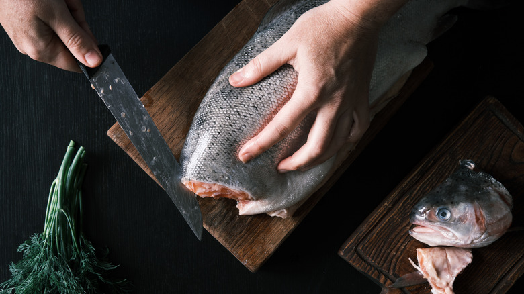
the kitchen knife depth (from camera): 0.694 metres
